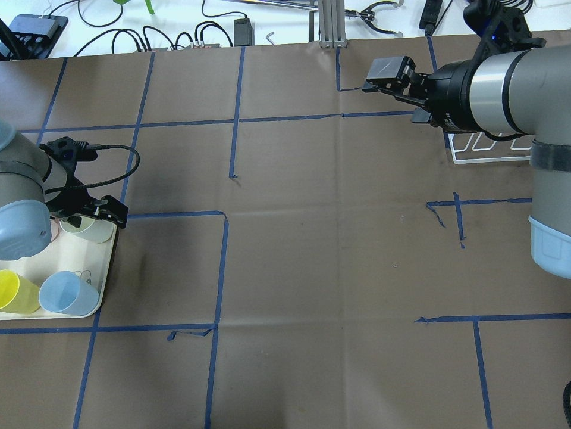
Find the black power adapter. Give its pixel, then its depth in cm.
(244, 28), 121.6 cm
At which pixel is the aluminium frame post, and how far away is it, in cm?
(332, 34), 102.9 cm
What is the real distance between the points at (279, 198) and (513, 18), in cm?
58.6
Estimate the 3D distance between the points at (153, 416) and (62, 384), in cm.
19.0
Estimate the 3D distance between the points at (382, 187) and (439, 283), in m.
0.24
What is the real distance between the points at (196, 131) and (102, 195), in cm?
25.4
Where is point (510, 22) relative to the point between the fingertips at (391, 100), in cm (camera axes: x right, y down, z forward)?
9.9, -4.0, -14.5
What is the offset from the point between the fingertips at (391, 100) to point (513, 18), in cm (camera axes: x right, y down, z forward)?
10.3, -4.5, -14.3
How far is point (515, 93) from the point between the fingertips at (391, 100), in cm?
23.1
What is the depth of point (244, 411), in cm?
73.3
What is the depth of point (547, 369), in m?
0.74
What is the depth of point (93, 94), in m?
1.05
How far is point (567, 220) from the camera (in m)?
0.34
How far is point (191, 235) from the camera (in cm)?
87.6
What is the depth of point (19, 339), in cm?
80.7
